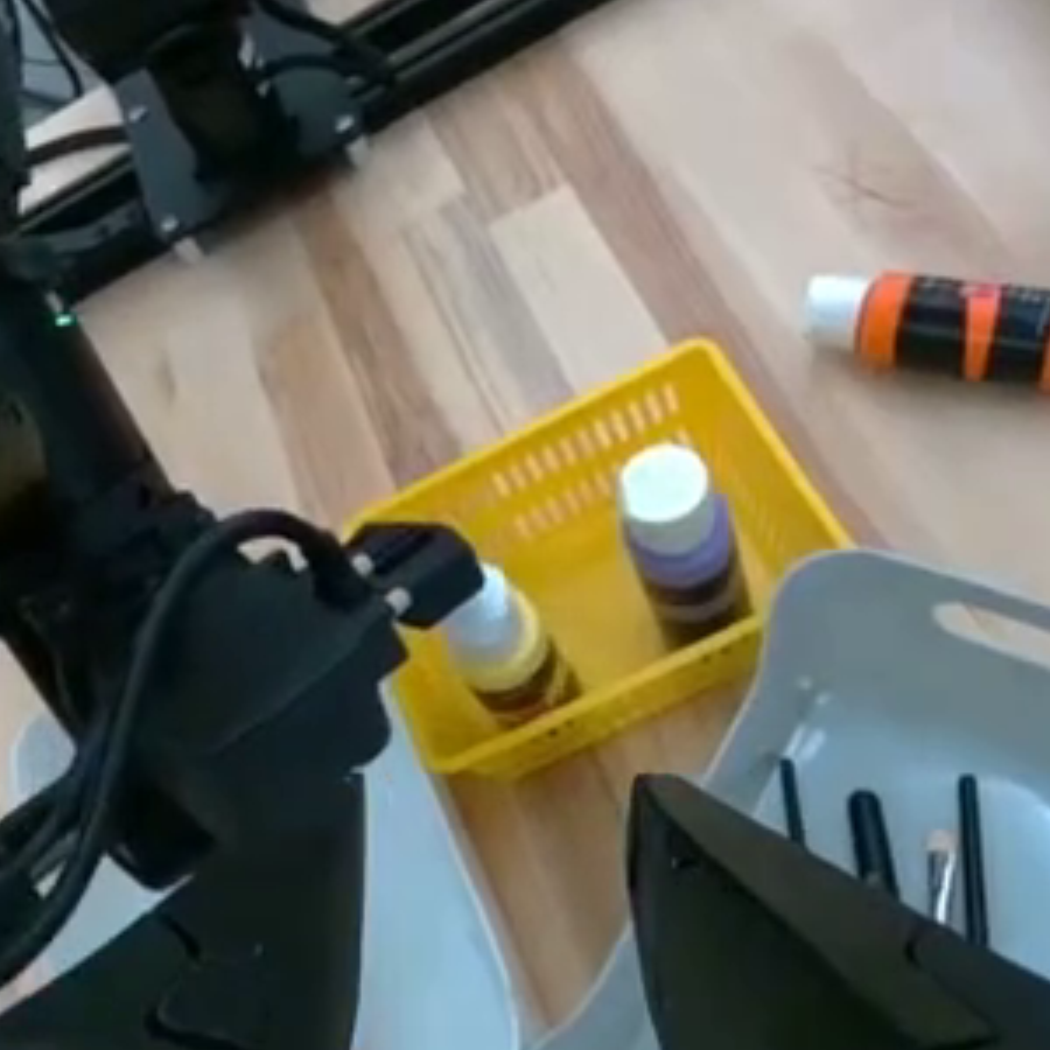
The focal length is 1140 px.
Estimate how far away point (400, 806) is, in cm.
43.4
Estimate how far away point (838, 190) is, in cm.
48.7
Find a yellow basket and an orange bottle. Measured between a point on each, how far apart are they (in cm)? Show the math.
Yellow basket: at (575, 453), depth: about 43.4 cm
Orange bottle: at (960, 323), depth: about 40.6 cm
Difference in the image plane: about 14.1 cm
Depth difference = 43.4 - 40.6 = 2.8 cm
Distance = sqrt(difference in the image plane^2 + depth difference^2) = sqrt(14.1^2 + 2.8^2) = 14.4 cm
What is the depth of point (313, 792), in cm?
25.1
